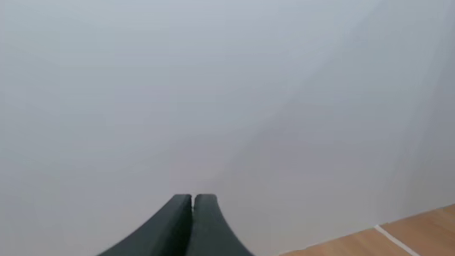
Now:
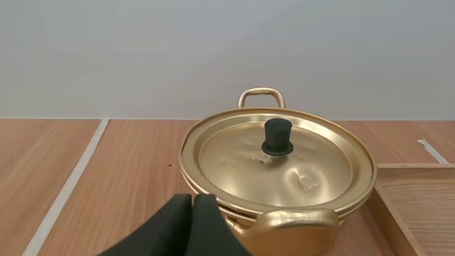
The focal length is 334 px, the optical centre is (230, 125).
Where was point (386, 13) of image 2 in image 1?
[270, 180]
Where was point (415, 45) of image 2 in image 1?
[298, 195]
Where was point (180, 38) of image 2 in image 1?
[122, 235]
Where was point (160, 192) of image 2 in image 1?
out of view
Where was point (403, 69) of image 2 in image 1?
[296, 212]
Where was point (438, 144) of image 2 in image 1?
out of view
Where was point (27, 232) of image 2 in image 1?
out of view
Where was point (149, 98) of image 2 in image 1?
out of view
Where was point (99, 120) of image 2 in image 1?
out of view
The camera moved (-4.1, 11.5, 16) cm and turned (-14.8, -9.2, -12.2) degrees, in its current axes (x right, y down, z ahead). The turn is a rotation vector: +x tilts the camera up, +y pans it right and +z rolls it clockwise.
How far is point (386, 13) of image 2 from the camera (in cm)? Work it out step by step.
In image 1: (270, 180)
Lens distortion: small
Corrected for the turn = (270, 180) rotated by (14.8, 9.2, 12.2) degrees = (321, 107)
Parallax in y = 107 - 13 = 94 px
Pixels from centre = 107 - 125 = -18 px
Depth = (focal length * move down - pixels from centre * move ahead) / parallax = (334 * 11.5 - (-18) * 16) / 94 = (3841 - (-288)) / 94 = 4129 / 94 = 43.9 cm
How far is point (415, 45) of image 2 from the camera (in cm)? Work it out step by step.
In image 1: (298, 195)
Lens distortion: small
Corrected for the turn = (298, 195) rotated by (14.8, 9.2, 12.2) degrees = (346, 128)
Parallax in y = 128 - 45 = 83 px
Pixels from centre = 128 - 125 = 3 px
Depth = (focal length * move down - pixels from centre * move ahead) / parallax = (334 * 11.5 - 3 * 16) / 83 = (3841 - 48) / 83 = 3793 / 83 = 45.7 cm
